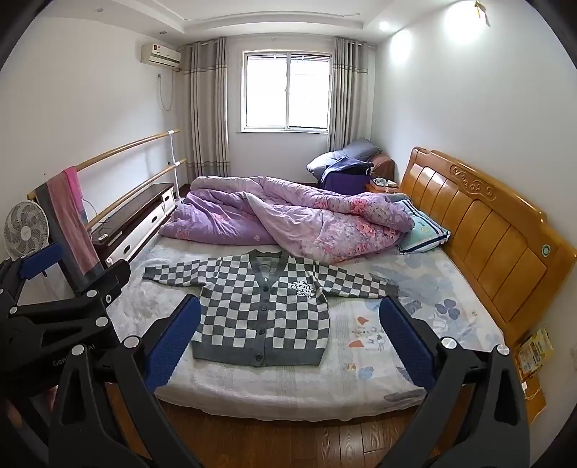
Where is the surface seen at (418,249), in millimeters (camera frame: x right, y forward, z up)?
(878, 1297, -99)

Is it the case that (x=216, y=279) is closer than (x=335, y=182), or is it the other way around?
(x=216, y=279)

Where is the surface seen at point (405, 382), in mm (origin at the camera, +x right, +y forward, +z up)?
(442, 608, -554)

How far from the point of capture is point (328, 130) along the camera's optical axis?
3.216 meters

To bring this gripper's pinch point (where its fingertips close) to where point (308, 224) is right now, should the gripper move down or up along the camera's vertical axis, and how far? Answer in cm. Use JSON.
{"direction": "up", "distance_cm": 9.9}

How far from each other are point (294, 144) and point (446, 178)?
258.0 centimetres

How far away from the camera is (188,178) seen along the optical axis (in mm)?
3564

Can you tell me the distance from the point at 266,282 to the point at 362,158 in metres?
2.322

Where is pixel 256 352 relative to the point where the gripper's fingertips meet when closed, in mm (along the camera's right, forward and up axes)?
(-117, 613, -405)

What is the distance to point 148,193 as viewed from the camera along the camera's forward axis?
2370 mm

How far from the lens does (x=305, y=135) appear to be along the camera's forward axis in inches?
132.15

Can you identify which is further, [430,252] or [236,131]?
[236,131]

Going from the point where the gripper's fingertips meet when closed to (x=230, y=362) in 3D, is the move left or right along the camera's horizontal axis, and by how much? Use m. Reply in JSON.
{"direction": "left", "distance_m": 0.207}

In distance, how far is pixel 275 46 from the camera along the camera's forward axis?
8.427ft

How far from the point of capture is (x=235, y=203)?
5.231 feet

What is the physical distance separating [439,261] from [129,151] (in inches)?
129.45

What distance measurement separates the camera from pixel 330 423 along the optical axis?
2.187 feet

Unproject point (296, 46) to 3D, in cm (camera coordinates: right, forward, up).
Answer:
(14.1, 256.9, 297.8)

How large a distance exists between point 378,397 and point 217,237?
1209mm

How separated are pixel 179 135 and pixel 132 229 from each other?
2052 mm

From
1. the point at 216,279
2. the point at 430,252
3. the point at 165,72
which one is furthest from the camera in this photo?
the point at 165,72

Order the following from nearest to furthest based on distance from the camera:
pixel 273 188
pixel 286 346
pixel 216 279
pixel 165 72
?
pixel 286 346 < pixel 216 279 < pixel 273 188 < pixel 165 72

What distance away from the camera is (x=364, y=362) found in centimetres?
70.7

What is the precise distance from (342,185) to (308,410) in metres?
2.362

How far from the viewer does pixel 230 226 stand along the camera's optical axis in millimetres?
1406

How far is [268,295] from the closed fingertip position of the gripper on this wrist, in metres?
0.906

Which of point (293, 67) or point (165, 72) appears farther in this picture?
point (293, 67)
